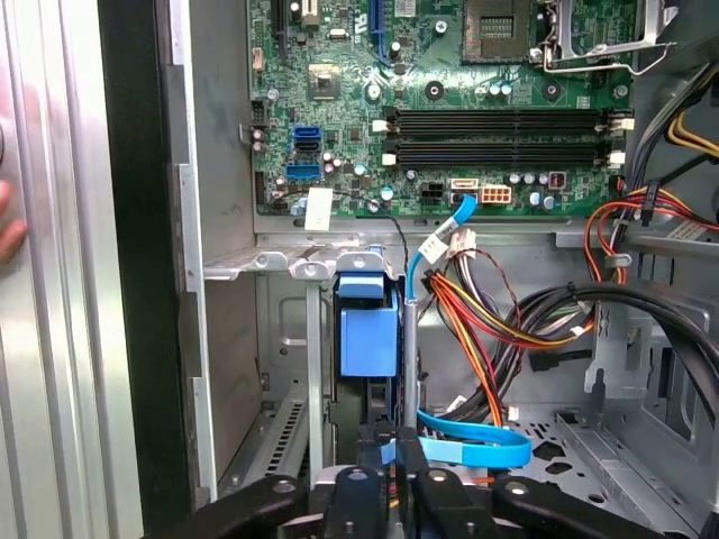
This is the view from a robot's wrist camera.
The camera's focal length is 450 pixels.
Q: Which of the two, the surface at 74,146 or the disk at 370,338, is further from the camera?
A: It would be the surface at 74,146.
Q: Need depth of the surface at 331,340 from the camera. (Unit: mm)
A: Roughly 175 mm.
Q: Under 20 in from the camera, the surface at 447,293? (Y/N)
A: Y
